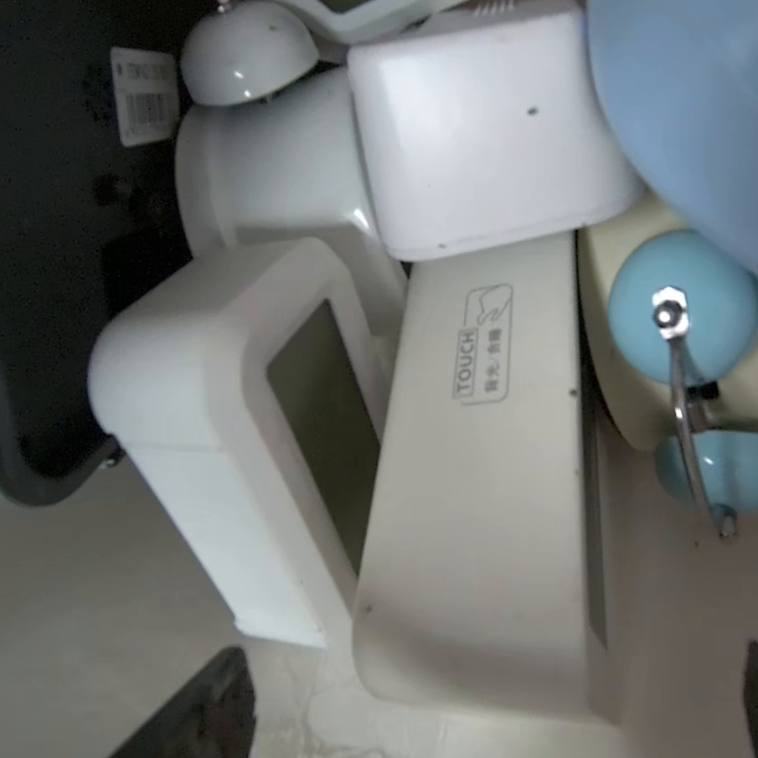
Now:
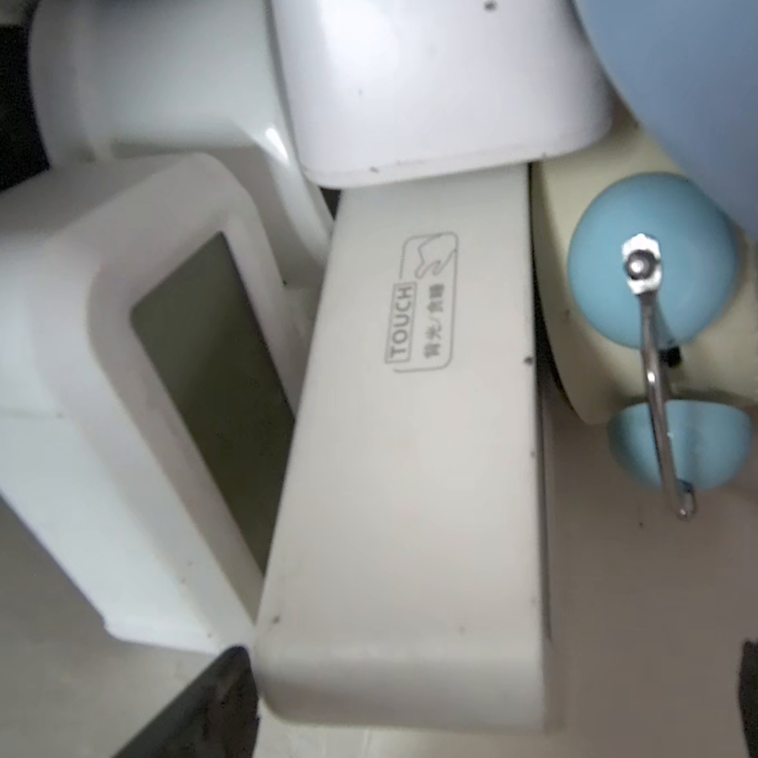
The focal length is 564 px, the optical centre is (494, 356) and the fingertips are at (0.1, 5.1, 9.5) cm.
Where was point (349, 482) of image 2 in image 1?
[424, 497]
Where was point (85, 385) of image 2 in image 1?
[238, 426]
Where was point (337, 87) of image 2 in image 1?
[410, 184]
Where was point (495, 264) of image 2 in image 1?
[545, 311]
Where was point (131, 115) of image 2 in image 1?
[251, 207]
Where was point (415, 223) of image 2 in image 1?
[476, 278]
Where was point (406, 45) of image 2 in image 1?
[465, 147]
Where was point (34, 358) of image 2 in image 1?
[204, 407]
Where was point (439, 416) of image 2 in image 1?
[498, 441]
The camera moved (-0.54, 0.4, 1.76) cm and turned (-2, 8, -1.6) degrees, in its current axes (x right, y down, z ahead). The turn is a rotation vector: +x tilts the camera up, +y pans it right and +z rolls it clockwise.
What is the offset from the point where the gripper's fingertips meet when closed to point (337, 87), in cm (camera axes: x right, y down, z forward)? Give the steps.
Same point in image 1: (410, 184)
Lens distortion: small
With the camera's turn undone = (410, 184) rotated by (2, -8, 1.6) degrees = (331, 153)
Parallax in y = 153 − 87 = 66 px
Pixels from centre = 153 − 356 = -203 px
Depth = (focal length × move down − pixels from centre × move ahead) ÷ parallax = (564 × 0.4 − (-203) × 1.76) ÷ 66 = (225.6 − (-357.28)) ÷ 66 = 582.88 ÷ 66 = 8.8 cm
Right of the camera ≈ -2.5 cm
Down from the camera ≈ -3.9 cm
Offset = (right, down, depth) − fingertips = (-2.5, -3.9, 8.8) − (0.1, 5.1, 9.5) = (-2.6, -9.0, -0.7) cm
If I closed now, would that point be between the fingertips? no
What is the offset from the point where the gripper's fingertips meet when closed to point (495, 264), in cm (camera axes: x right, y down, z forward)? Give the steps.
Same point in image 1: (545, 311)
Lens distortion: small, but non-square pixels can throw off triangulation
Estimated depth ≈ 11.0 cm
Right of the camera = (x − centre x) × depth ÷ focal length = (495 − 494) × 11.0 ÷ 564 = 0.0 cm
Down from the camera = (y − centre y) × depth ÷ focal length = (264 − 356) × 11.0 ÷ 564 = -1.8 cm
Offset = (right, down, depth) − fingertips = (0.0, -1.8, 11.0) − (0.1, 5.1, 9.5) = (-0.1, -6.9, 1.5) cm
If I closed now, would that point be between the fingertips? no
